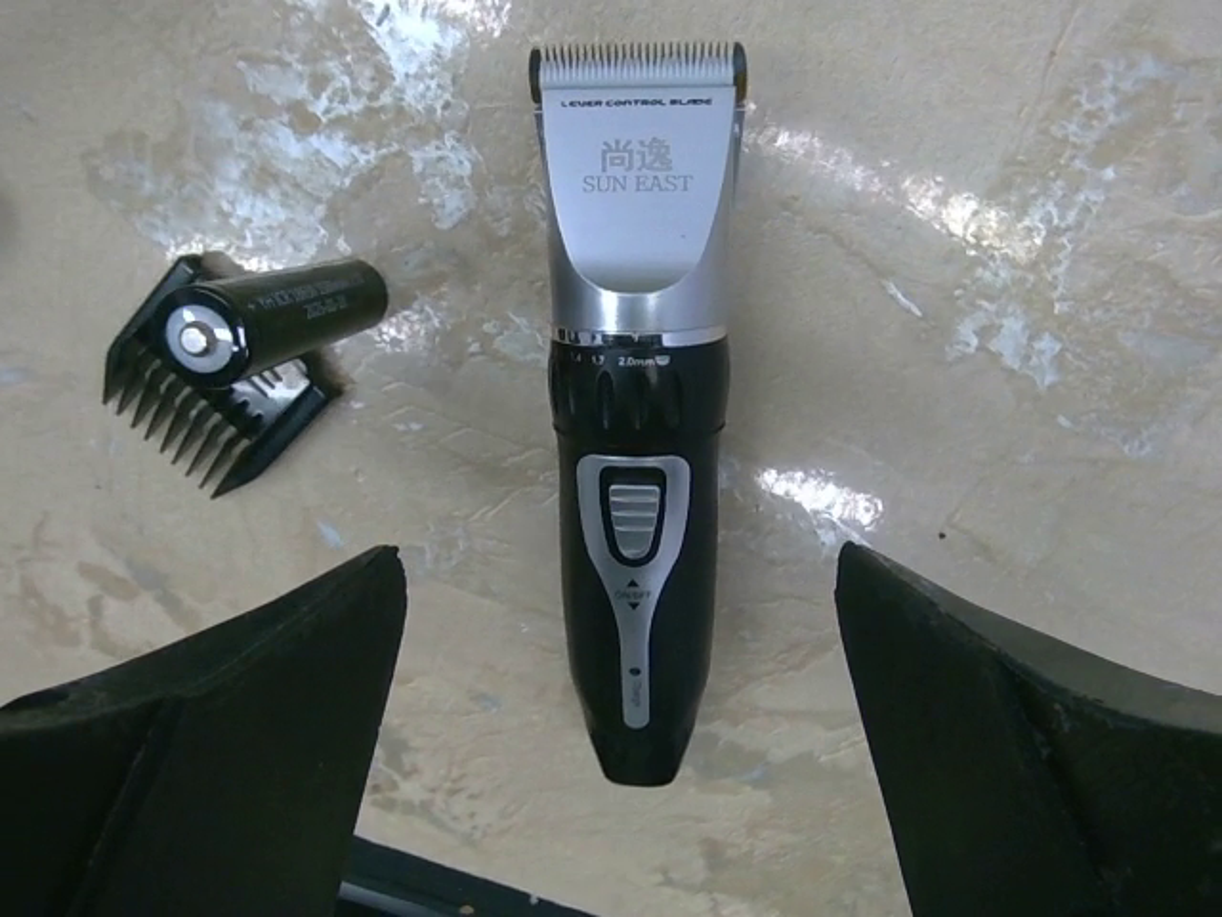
I want a half-size crop that includes the short black cylinder seen at column 279, row 316. Which half do I discard, left or right?
right
Sweeping your eyes right to left across the picture, which one do you see second, the short black cylinder seen at column 279, row 316 or the slim black hair clipper?
the short black cylinder
